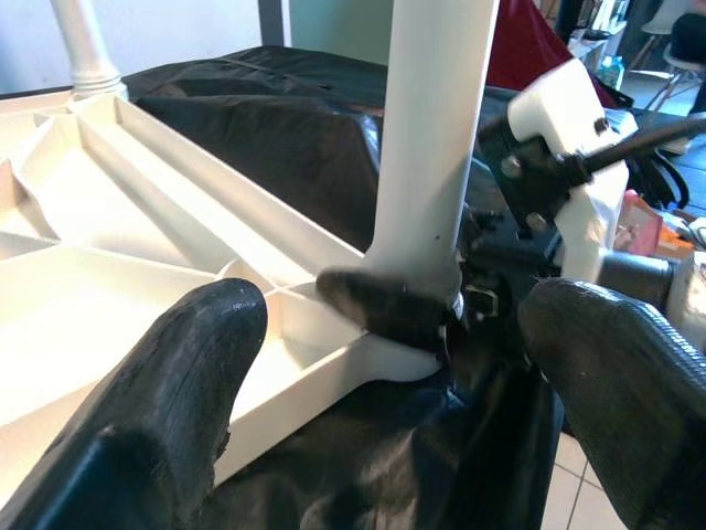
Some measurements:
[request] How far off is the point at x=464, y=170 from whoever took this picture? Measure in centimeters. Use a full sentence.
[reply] In camera coordinates, the point at x=464, y=170 has a depth of 18.5 cm.
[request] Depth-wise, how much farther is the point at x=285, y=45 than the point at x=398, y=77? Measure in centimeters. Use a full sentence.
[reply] The depth gap between the point at x=398, y=77 and the farther point at x=285, y=45 is 72.9 cm.
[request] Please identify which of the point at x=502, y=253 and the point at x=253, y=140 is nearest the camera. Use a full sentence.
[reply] In the comparison between the point at x=502, y=253 and the point at x=253, y=140, the closer to the camera is the point at x=502, y=253.
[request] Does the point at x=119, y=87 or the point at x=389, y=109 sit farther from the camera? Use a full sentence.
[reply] Comparing the point at x=119, y=87 with the point at x=389, y=109, the object at greater depth is the point at x=119, y=87.
